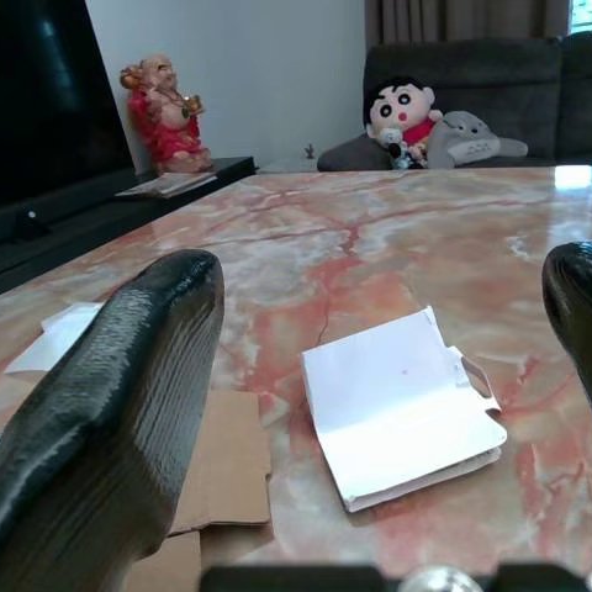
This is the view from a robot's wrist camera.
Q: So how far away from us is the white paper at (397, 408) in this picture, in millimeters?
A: The depth is 276 mm.
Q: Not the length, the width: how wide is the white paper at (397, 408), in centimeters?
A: Around 10.6 cm, I'd say.
